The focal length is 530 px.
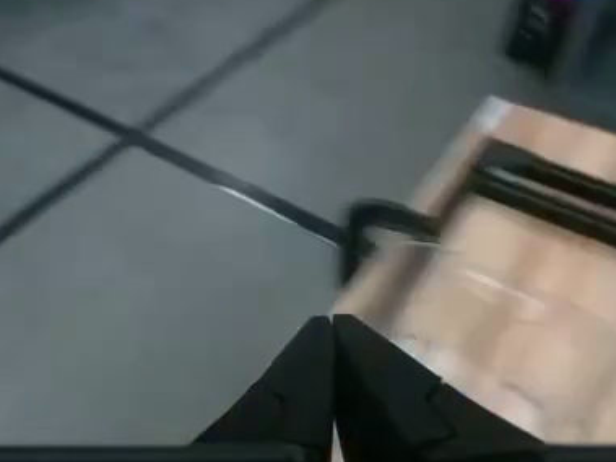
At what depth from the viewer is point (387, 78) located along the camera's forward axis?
217.8cm

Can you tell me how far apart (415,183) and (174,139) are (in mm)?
890

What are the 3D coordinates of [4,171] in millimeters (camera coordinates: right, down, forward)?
(-1073, -209, 1811)

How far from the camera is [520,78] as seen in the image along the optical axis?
2138mm

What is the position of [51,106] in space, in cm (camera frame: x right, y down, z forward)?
(-103.1, -49.9, 207.8)

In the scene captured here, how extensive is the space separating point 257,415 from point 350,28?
2.60 metres

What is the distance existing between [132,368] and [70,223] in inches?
23.57

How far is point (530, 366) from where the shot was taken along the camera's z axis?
438 mm

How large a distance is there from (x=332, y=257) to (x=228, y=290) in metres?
0.32

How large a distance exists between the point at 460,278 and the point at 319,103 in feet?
5.50

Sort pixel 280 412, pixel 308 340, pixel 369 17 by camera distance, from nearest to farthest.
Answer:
pixel 280 412
pixel 308 340
pixel 369 17

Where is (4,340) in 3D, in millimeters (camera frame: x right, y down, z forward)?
(-816, 294, 1364)

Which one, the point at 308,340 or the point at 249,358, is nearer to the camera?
the point at 308,340

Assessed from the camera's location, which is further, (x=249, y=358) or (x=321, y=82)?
(x=321, y=82)

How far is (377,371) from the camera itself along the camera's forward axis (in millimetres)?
78

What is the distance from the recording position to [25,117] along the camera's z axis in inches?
79.97

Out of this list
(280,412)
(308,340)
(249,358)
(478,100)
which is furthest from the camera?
(478,100)

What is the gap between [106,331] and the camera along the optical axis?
1.38 m

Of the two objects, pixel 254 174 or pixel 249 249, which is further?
pixel 254 174

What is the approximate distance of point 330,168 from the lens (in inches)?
71.37

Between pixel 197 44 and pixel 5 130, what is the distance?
0.91 meters

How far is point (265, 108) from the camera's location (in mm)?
2066

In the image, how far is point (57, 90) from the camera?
2.17m
